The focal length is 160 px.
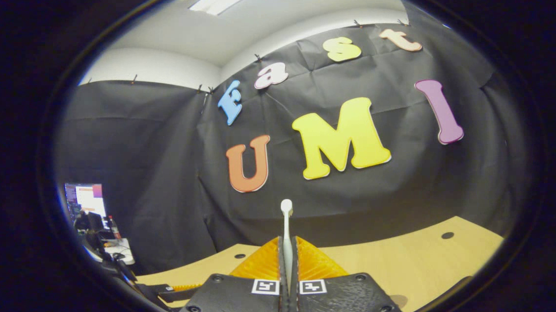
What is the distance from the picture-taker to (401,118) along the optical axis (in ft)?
1.421

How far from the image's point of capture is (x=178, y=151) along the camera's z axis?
98.0 cm

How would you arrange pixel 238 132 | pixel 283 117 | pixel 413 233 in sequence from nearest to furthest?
pixel 413 233
pixel 283 117
pixel 238 132

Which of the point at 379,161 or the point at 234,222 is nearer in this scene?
the point at 379,161

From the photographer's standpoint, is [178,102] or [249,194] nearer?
[249,194]

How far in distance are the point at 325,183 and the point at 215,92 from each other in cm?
122.8

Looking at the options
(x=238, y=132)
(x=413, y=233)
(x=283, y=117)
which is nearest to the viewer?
(x=413, y=233)

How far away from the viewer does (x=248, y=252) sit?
614 mm

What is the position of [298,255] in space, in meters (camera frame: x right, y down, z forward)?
(0.014, 0.084, 0.094)

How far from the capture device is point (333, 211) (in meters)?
0.541

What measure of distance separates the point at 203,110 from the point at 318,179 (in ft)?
3.773

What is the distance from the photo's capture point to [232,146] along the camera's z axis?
93.0 centimetres

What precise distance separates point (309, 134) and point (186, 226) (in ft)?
3.168

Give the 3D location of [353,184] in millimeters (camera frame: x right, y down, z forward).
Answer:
(275, 115, 519)

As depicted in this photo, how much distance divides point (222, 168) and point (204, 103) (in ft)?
2.526

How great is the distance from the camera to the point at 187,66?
1597 millimetres

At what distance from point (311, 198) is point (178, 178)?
34.51 inches

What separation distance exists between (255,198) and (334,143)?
1.574 ft

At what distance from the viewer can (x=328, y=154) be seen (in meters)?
0.598

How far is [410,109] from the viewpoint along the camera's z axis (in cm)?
40.6

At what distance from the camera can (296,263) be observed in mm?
83

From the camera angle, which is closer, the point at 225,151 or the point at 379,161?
the point at 379,161

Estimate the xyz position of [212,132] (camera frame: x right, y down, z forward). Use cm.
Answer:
(-48.6, -20.7, 108.3)
